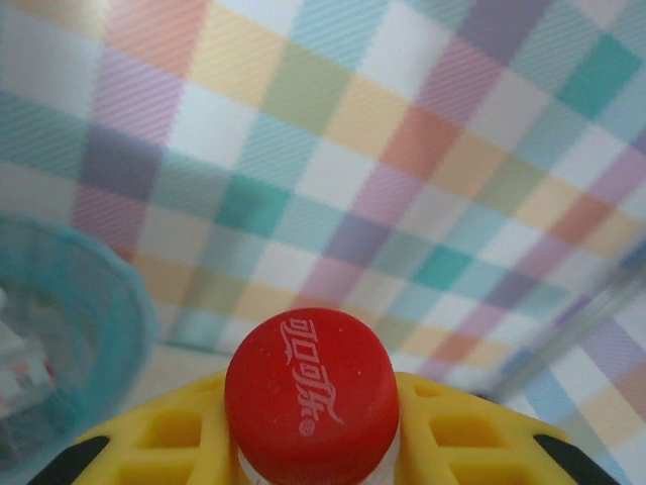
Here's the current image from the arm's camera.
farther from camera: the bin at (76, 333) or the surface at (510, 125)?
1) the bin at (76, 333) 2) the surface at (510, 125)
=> 2
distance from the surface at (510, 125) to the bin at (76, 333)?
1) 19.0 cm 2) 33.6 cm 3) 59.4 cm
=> 3
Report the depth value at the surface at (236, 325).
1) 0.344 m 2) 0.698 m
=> 2
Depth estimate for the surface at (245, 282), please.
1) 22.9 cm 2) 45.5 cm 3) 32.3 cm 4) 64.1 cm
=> 4
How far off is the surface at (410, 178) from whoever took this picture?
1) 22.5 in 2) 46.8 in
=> 1
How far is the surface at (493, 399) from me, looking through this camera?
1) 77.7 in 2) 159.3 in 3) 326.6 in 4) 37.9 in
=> 4
